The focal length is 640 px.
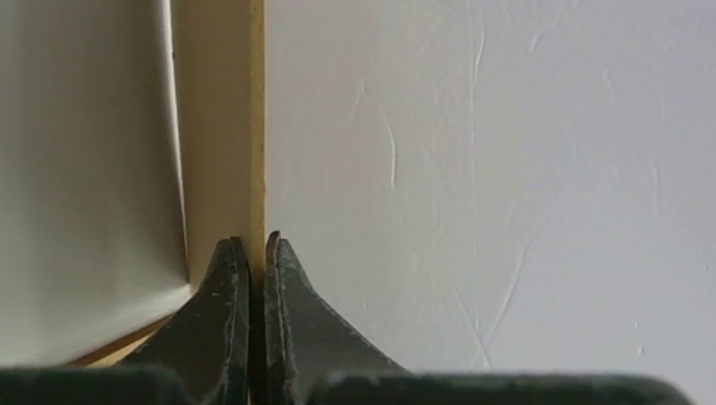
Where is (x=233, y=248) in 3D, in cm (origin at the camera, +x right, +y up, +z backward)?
(-2.6, -0.9, -13.0)

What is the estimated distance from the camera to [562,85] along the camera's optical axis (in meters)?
0.56

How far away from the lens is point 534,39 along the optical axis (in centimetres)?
55.8

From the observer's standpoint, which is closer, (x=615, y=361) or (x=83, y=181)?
(x=83, y=181)

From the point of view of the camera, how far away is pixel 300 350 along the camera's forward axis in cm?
8.2

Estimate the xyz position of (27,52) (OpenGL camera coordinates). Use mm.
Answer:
(-188, 86, -341)

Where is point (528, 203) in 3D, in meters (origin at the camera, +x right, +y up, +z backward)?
(0.142, -0.001, -0.574)

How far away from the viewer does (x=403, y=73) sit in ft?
1.90

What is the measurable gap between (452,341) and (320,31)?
30.7cm

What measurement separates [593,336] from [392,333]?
16.9 cm

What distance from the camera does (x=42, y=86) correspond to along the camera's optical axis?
0.35m

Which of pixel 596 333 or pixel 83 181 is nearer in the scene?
pixel 83 181

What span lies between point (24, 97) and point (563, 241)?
0.44 meters

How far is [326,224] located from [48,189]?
0.29m

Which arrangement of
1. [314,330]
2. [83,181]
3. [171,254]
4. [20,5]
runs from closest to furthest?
1. [314,330]
2. [20,5]
3. [83,181]
4. [171,254]

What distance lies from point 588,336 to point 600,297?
0.114ft

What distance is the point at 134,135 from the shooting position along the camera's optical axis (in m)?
0.45

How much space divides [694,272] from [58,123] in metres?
0.50

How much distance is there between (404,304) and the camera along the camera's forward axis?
605 mm

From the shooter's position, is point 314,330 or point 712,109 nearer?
point 314,330

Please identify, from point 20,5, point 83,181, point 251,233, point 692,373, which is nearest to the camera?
point 251,233

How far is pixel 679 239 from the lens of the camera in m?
0.56

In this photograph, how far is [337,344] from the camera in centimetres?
8.6
